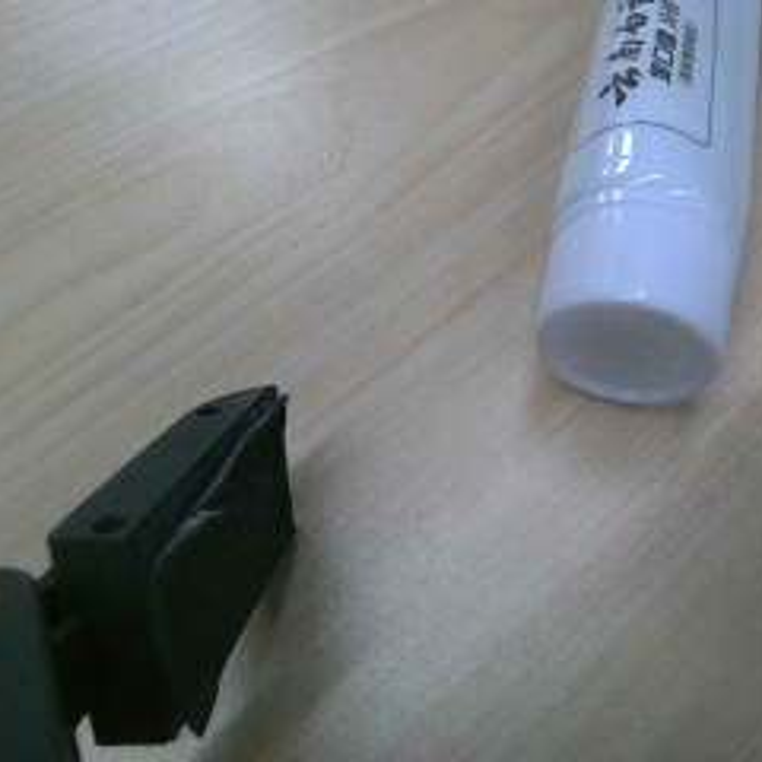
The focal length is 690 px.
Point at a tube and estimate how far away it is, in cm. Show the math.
Location: (655, 185)
Edges: (563, 181), (748, 211)
Size in pixels = √((748 - 563)² + (211 - 181)²) = 187 px
Actual size ≈ 2.9 cm
Distance from the camera = focal length × actual size / size in pixels = 690 × 2.9 / 187 = 10.7 cm
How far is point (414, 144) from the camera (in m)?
0.142
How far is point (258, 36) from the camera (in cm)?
15.8
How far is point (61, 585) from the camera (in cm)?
6.0
